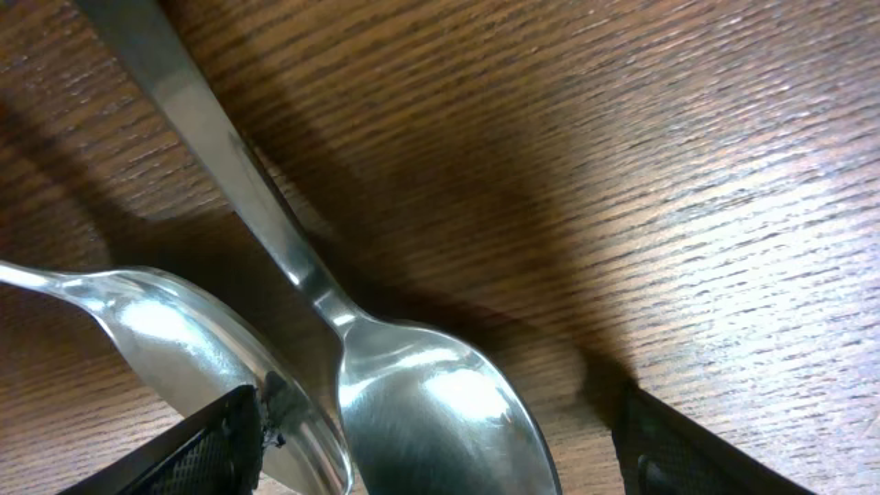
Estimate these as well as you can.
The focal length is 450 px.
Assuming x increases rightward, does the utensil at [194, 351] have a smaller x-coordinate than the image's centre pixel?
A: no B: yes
B
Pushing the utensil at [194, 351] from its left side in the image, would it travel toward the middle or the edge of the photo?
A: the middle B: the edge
A
